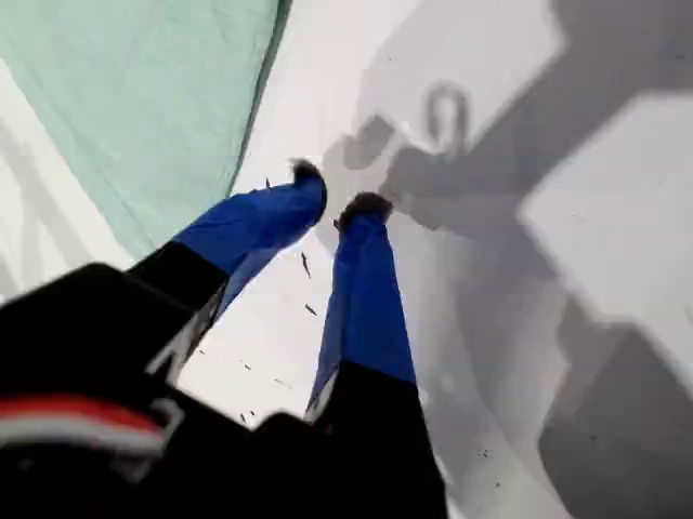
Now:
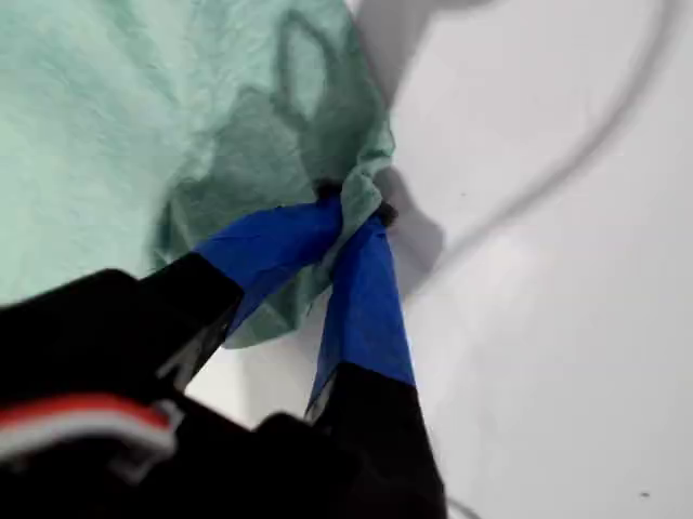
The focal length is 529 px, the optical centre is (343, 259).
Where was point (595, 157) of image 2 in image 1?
out of view
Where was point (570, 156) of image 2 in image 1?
out of view
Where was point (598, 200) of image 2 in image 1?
out of view
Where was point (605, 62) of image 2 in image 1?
out of view
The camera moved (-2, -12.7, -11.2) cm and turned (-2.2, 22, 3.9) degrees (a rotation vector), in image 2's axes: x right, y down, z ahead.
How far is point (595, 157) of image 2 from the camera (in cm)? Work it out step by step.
In image 1: out of view, so can't triangulate
Estimated depth ≈ 14.9 cm
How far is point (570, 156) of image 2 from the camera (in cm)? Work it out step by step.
In image 1: out of view, so can't triangulate
Estimated depth ≈ 15.1 cm
